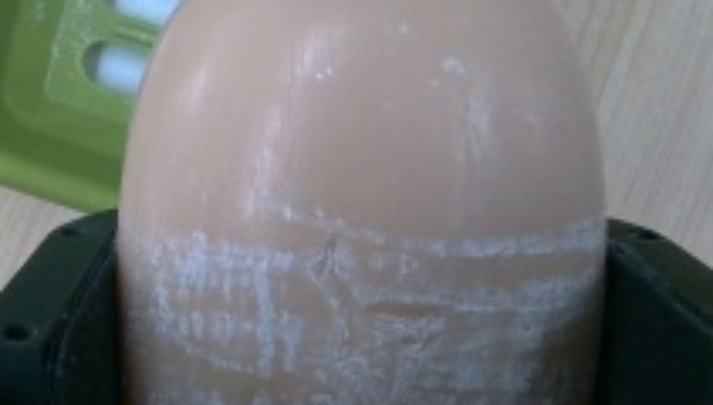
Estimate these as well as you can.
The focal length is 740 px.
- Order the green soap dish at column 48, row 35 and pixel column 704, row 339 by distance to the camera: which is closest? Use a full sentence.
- For the green soap dish at column 48, row 35 versus pixel column 704, row 339, closer to the camera is pixel column 704, row 339.
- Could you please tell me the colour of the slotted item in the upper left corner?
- Green
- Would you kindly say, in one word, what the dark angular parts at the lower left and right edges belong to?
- Gripper
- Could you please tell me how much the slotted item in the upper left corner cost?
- Can't tell from the photo
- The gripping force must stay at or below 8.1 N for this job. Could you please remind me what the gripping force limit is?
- 8.1 N
